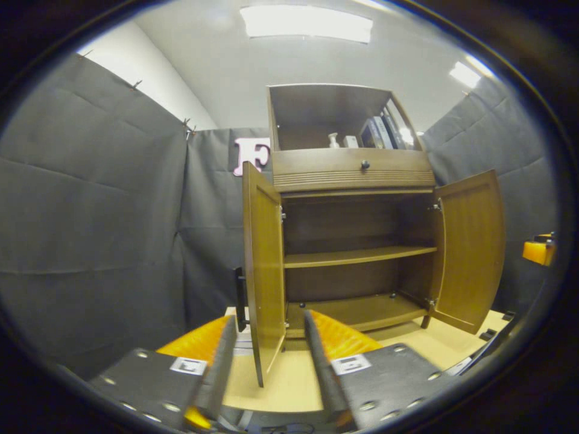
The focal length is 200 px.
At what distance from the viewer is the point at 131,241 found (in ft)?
2.195

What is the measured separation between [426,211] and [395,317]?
520 mm

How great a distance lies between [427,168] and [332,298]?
0.867 metres

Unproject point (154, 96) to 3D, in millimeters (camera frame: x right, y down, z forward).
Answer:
(-1303, -1409, 1207)

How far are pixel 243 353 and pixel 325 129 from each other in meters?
1.417

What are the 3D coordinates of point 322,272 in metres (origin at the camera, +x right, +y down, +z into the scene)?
(0.181, 0.326, 0.966)

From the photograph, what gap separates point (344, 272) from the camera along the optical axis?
38.09 inches

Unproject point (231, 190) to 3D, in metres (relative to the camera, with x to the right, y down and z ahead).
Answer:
(-0.397, -0.214, 1.283)

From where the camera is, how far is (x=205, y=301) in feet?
3.527

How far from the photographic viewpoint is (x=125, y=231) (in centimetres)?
64.5

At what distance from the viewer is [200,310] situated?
104.5 cm

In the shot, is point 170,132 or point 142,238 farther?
point 170,132

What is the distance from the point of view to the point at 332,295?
37.54 inches

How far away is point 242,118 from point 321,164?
305.0cm

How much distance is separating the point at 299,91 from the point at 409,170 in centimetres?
70.8

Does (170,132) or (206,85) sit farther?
(206,85)

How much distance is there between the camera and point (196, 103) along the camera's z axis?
7.046 feet

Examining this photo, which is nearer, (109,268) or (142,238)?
(109,268)

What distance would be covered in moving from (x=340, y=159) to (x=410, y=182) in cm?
29.6

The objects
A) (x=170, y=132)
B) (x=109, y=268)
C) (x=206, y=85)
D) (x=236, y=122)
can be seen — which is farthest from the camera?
(x=236, y=122)

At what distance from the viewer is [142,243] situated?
73.7 cm

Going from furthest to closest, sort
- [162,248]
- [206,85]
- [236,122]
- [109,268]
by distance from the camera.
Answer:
[236,122], [206,85], [162,248], [109,268]

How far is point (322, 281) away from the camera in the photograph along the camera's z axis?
961 millimetres
